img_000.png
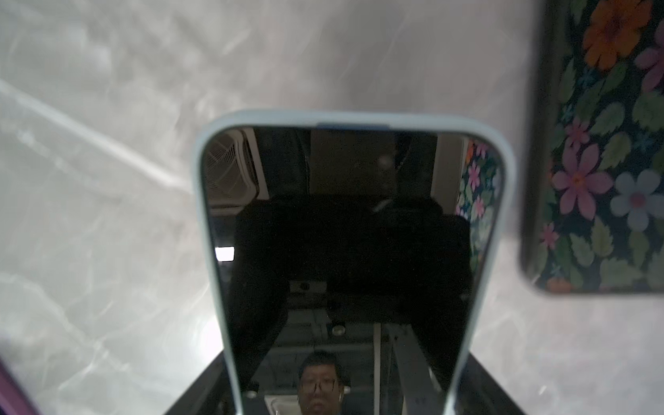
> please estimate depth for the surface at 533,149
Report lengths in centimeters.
11.2 centimetres
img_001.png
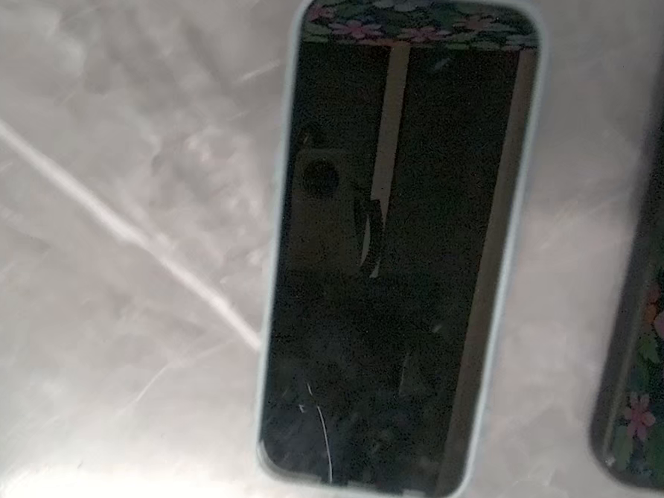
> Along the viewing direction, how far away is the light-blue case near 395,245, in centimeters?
16.0 centimetres
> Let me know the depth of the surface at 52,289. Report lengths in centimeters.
16.3 centimetres
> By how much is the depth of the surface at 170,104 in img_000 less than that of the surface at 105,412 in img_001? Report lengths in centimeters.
4.6 centimetres
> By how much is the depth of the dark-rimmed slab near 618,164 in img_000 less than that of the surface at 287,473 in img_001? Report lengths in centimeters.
6.9 centimetres
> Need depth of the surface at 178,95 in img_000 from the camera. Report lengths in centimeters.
12.2 centimetres
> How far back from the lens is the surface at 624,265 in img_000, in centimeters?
11.0 centimetres
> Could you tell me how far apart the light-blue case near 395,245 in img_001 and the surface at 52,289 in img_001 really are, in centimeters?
11.7 centimetres
